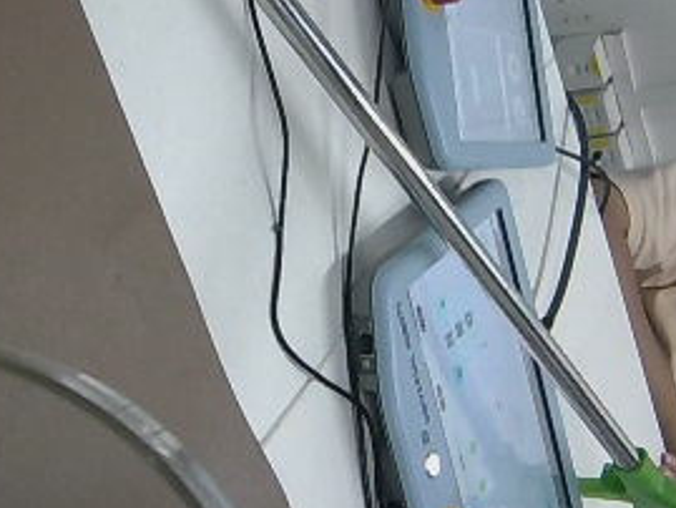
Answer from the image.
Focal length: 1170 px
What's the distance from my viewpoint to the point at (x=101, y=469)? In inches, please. Maybe 8.9 inches.
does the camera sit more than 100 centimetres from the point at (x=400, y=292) Nope
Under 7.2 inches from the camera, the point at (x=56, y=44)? Nope
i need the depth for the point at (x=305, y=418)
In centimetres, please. I'd say 67.5 centimetres.
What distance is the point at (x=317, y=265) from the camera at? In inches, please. The camera is 27.2 inches from the point at (x=317, y=265).
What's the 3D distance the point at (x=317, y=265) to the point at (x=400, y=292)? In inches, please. About 2.3 inches, straight-line.
